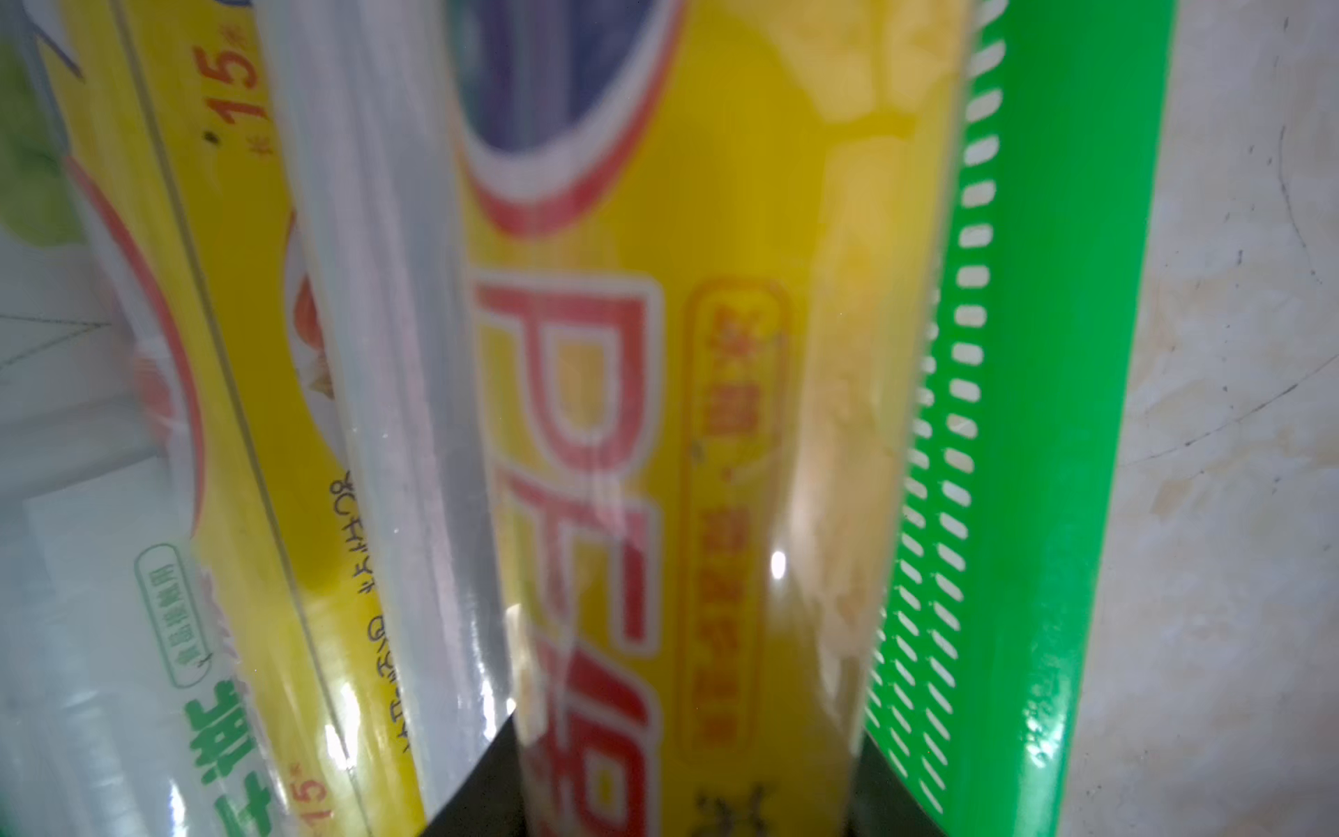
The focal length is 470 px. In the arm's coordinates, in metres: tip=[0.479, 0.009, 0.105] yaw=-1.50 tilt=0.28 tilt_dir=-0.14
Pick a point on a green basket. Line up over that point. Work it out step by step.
Green basket: pixel (978, 660)
Spot straight below the gripper: (674, 656)
Gap right in the image: about 0.070 m
Gap up in the image: about -0.008 m
Image right, in the arm's axes = (cos(yaw), sin(yaw)) = (cos(-1.50), sin(-1.50)) = (0.071, -0.997)
Image up, in the arm's axes = (-sin(yaw), cos(yaw)) = (0.997, 0.071)
Move = gap right * image right + gap up * image up = 0.070 * (0.071, -0.997) + (-0.008) * (0.997, 0.071) = (-0.003, -0.070) m
Target = tip + move = (0.479, 0.009) + (-0.003, -0.070) = (0.476, -0.061) m
Distance to move = sqrt((-0.003)^2 + (-0.070)^2) = 0.070 m
Lined up already (within 0.02 m)? 0.070 >= 0.02, so no
